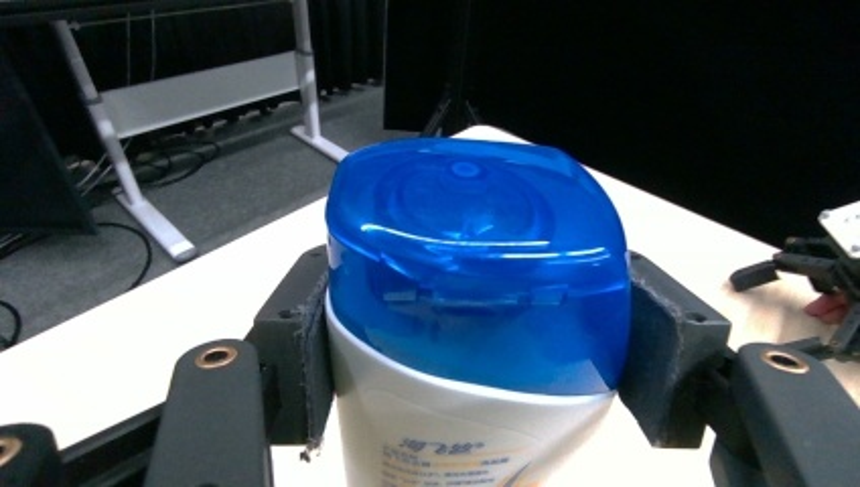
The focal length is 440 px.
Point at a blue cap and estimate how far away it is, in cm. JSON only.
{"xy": [479, 285], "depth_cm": 6.5}
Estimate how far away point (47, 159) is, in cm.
109.9
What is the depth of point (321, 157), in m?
1.883
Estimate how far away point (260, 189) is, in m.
1.678
